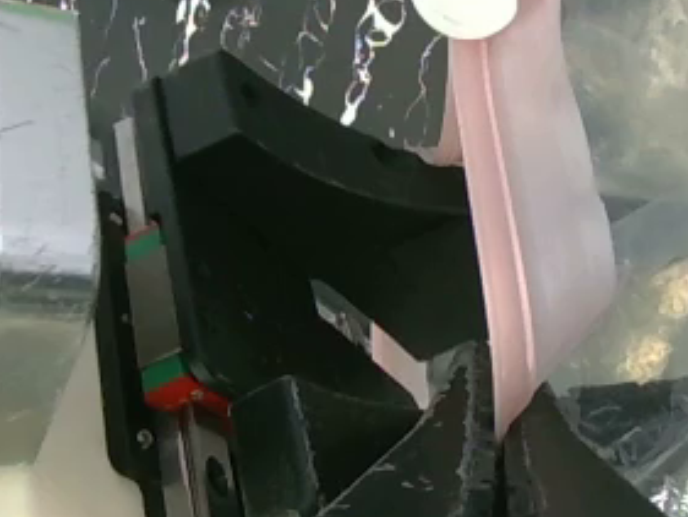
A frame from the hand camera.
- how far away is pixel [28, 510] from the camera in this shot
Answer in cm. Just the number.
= 13.0
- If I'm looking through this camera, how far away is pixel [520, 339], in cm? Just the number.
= 12.6
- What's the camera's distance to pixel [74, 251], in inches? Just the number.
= 4.1
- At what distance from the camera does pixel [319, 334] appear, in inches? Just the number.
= 7.3
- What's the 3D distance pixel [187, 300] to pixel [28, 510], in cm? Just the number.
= 3.5
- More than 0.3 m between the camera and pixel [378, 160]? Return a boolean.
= false
